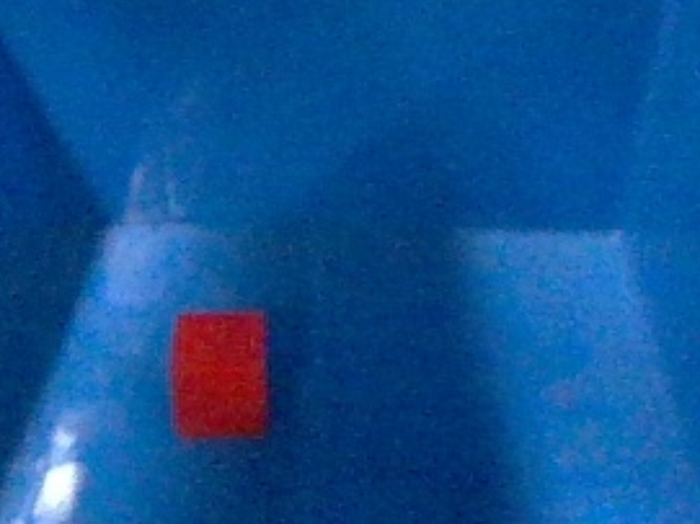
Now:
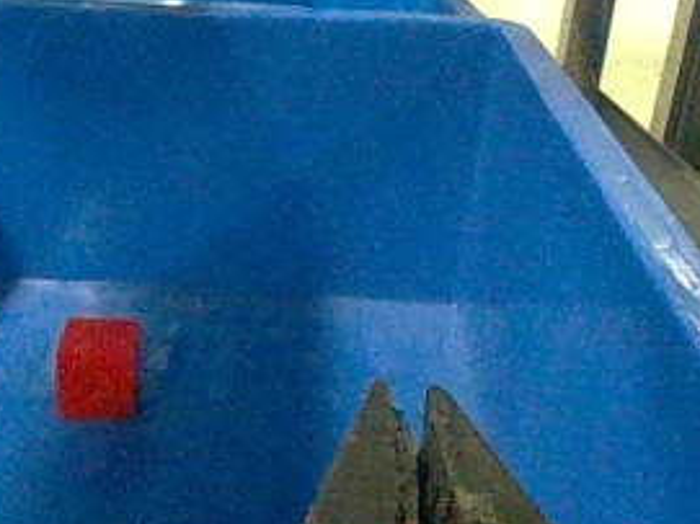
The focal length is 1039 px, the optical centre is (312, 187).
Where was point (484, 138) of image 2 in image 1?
[664, 50]
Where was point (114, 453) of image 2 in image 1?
[248, 474]
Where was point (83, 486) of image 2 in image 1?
out of view
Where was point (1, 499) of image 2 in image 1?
out of view
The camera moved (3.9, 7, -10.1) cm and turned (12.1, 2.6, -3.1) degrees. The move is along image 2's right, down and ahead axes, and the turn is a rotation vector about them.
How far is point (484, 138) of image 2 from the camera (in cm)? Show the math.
Same point in image 1: (664, 50)
Lens distortion: small
Corrected for the turn = (664, 50) rotated by (-12.1, -2.6, 3.1) degrees = (612, 288)
Disparity in y = 288 - 138 = 150 px
Pixels from centre = 288 - 187 = 101 px
Depth = (focal length × move down - pixels from centre × move ahead) / disparity = (1039 × 7 - 101 × (-10.1)) / 150 = (7273 - (-1020.1)) / 150 = 8293.1 / 150 = 55.3 cm
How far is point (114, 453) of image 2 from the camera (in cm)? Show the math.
Same point in image 1: (248, 474)
Lens distortion: small
Corrected for the turn = (248, 474) rotated by (-12.1, -2.6, 3.1) degrees = (170, 725)
Disparity in y = 725 - 453 = 272 px
Pixels from centre = 725 - 187 = 538 px
Depth = (focal length × move down - pixels from centre × move ahead) / disparity = (1039 × 7 - 538 × (-10.1)) / 272 = (7273 - (-5433.8)) / 272 = 12706.8 / 272 = 46.7 cm
